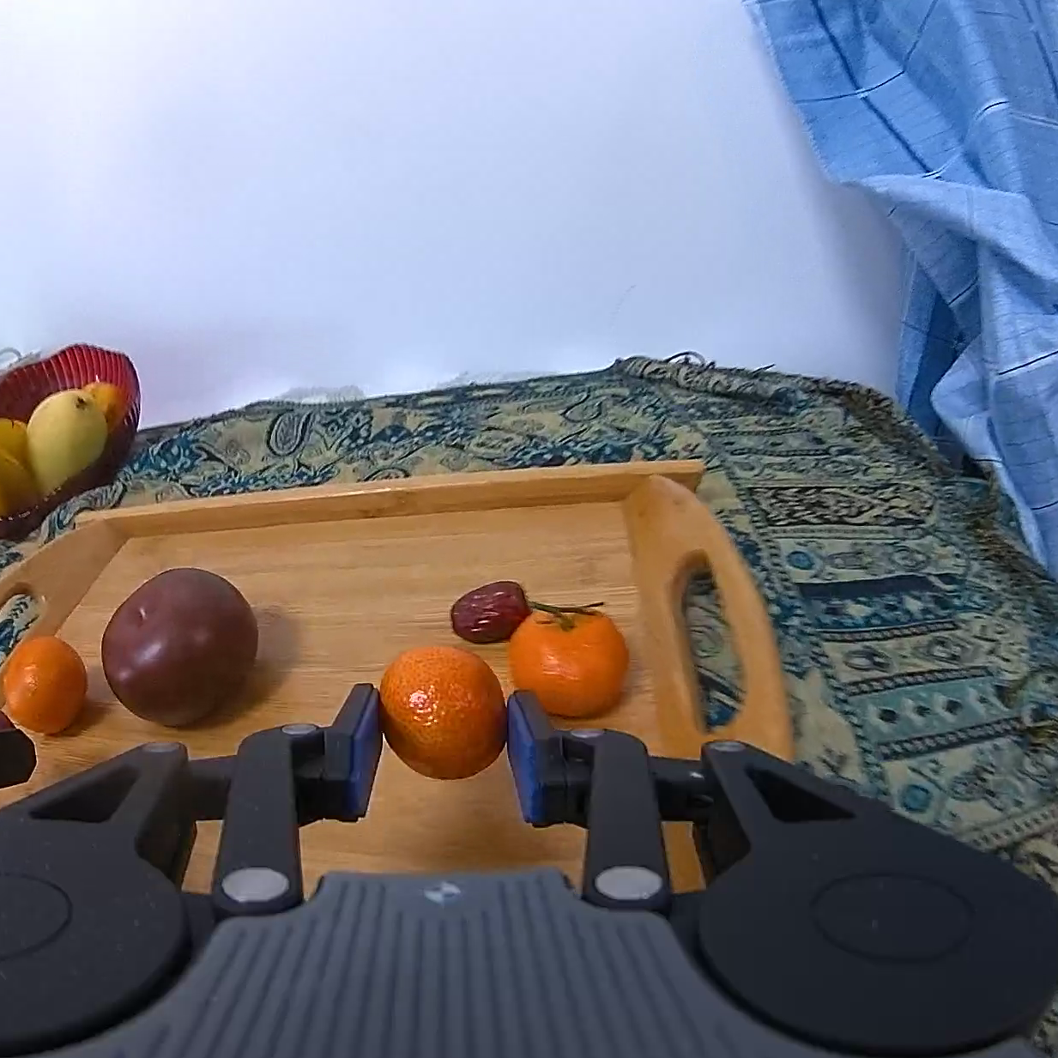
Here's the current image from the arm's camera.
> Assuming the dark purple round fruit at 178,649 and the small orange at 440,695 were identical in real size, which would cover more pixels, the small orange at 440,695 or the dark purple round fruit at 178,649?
The small orange
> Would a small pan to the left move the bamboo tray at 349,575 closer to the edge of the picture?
No
